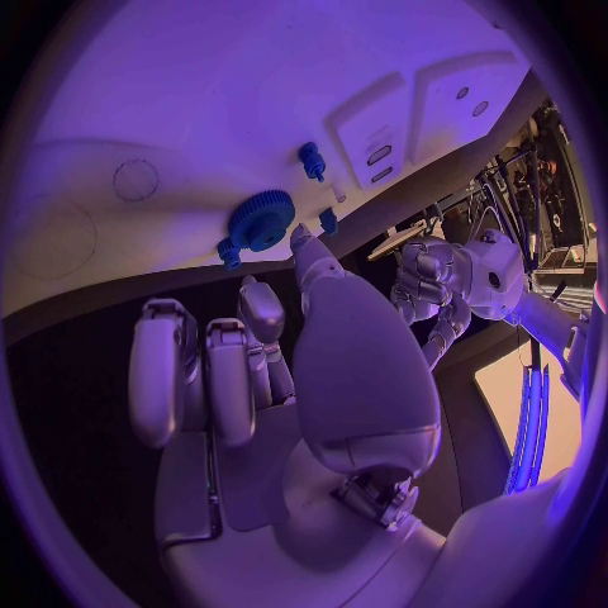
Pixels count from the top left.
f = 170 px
Which would the camera see as farther away: the spot at pixel <281, 128> or the gear seen at <262, 219>?
the gear seen at <262, 219>
Give the depth of the spot at pixel <247, 167> relative to the camera.
3.5 in
Which of the spot at pixel <295, 152> and the spot at pixel <218, 161> is the camera farther from?
the spot at pixel <295, 152>
Distance from camera to the spot at pixel <198, 261>: does it exceed 2 in?
yes
Is the separation between the spot at pixel <264, 167> and the camera under 2.9 in?
no
How far back from the lens is the spot at pixel <199, 217>?
4.0 in
How far is the spot at pixel <198, 261> located from the spot at pixel <218, 161>?
4.1 in
